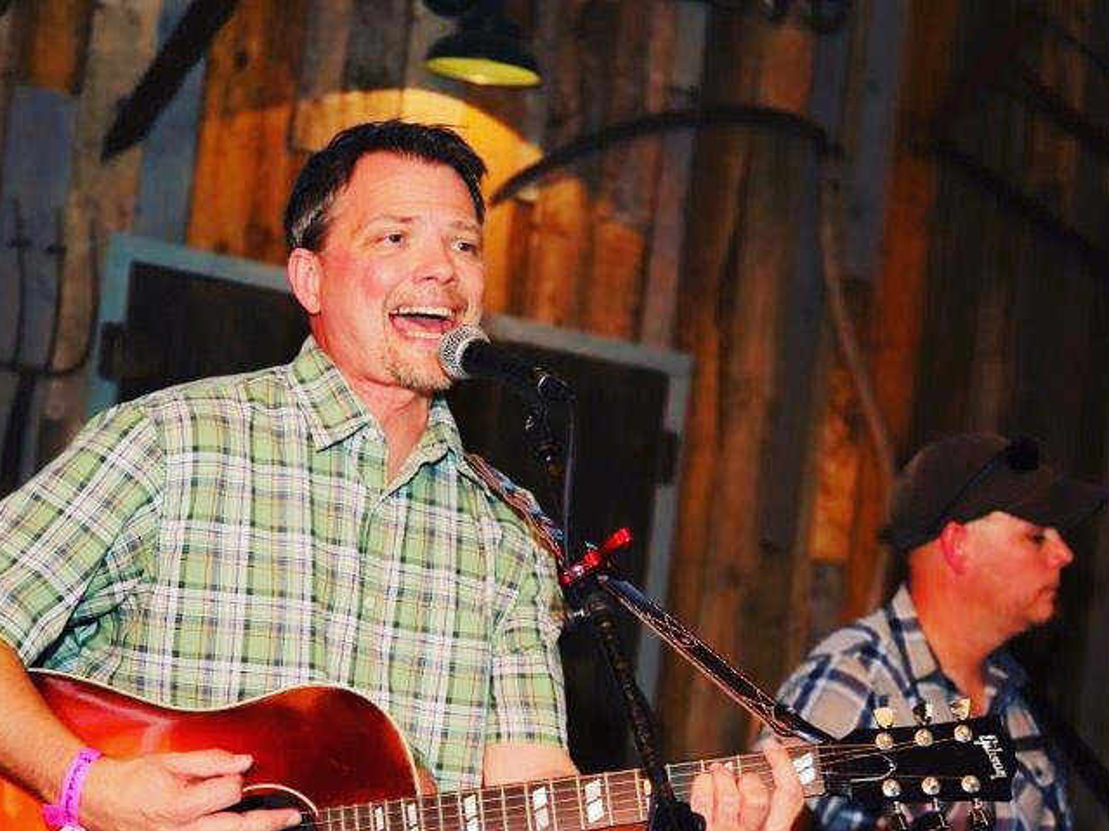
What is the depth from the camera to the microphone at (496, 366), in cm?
254.5
